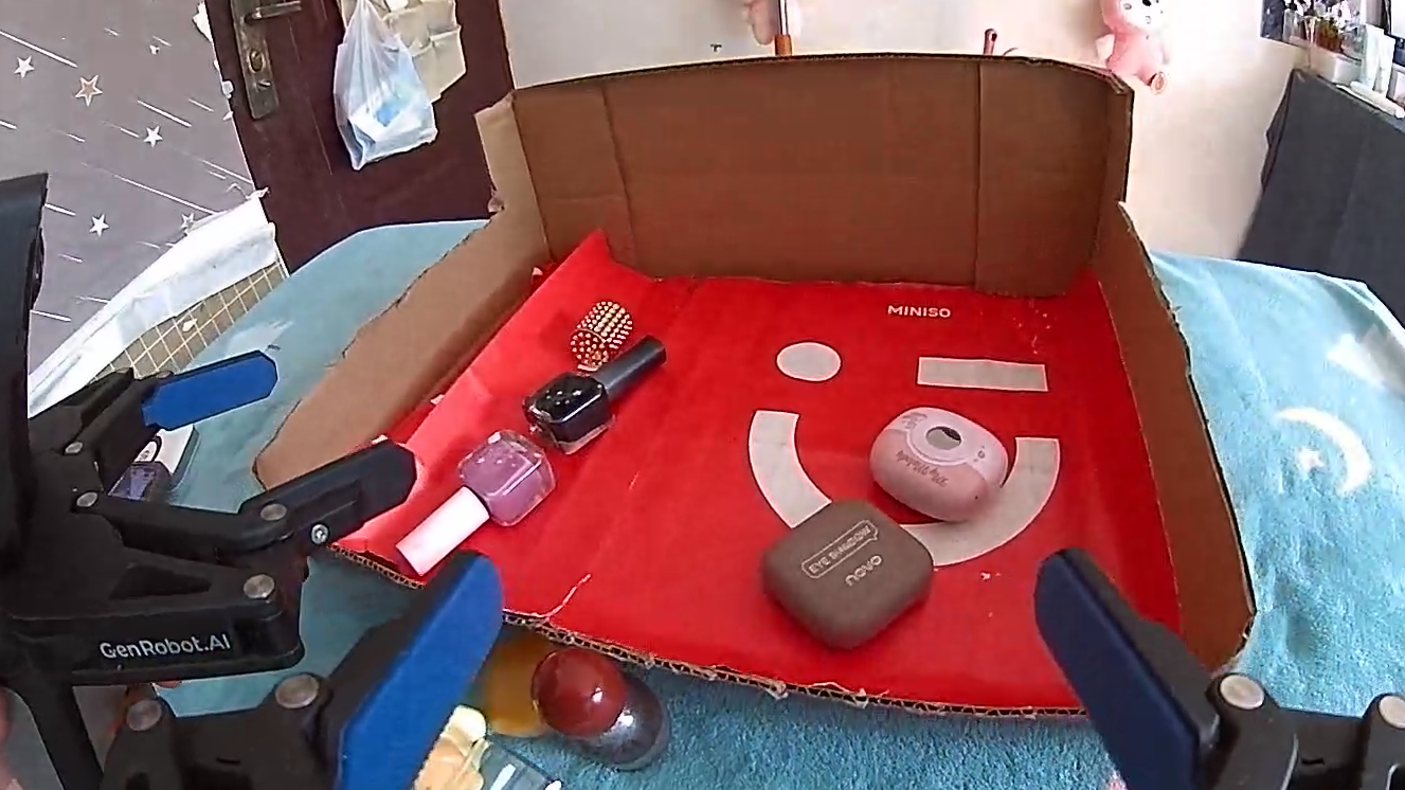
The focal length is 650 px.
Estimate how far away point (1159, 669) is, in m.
0.068
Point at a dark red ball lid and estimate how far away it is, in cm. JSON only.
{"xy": [579, 690], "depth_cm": 15.1}
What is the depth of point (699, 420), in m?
0.298
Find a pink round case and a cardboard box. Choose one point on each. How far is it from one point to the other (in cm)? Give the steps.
Pink round case: pixel (937, 462), depth ≈ 23.1 cm
Cardboard box: pixel (978, 175), depth ≈ 32.0 cm
Gap in the image plane ≈ 14.5 cm
Depth gap = 32.0 - 23.1 = 8.9 cm
Total distance = √(gap in the image plane² + depth gap²) = √(14.5² + 8.9²) = 17.0 cm
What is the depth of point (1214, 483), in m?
0.151
